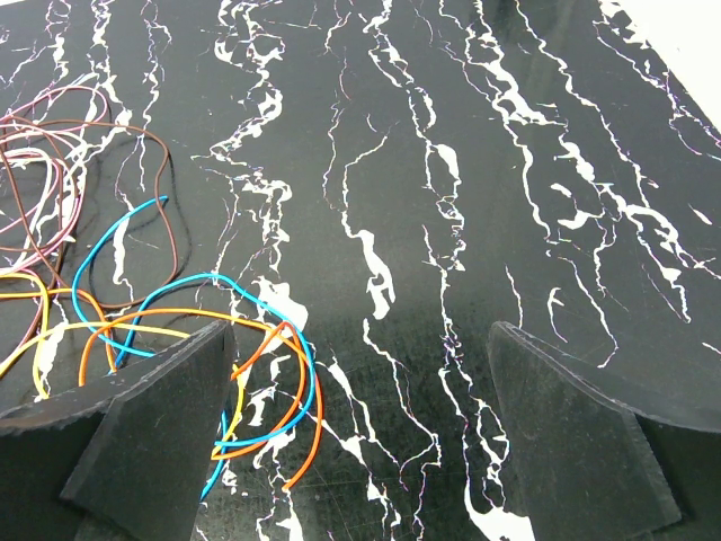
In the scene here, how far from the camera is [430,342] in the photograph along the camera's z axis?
21.1 centimetres

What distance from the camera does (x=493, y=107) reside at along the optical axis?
272mm

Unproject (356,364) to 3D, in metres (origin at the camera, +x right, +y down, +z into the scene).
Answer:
(-0.004, 0.042, 0.210)

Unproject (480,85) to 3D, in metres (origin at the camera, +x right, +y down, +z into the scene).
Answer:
(0.074, -0.122, 0.282)

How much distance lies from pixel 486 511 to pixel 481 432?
31 mm

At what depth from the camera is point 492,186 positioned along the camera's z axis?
0.808ft

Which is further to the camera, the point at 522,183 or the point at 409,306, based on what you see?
the point at 522,183

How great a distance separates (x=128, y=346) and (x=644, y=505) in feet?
0.751

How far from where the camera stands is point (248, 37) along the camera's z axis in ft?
1.081

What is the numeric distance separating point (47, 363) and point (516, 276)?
24.5 cm

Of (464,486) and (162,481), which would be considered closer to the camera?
(162,481)

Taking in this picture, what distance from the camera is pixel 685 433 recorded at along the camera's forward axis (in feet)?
0.190

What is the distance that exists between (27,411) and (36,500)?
23 millimetres

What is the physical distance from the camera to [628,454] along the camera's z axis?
0.230 feet

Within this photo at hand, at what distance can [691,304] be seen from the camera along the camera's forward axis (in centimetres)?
20.5

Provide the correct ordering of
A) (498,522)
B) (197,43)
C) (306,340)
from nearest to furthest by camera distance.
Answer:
(498,522)
(306,340)
(197,43)

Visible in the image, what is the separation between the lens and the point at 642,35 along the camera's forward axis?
11.29 inches
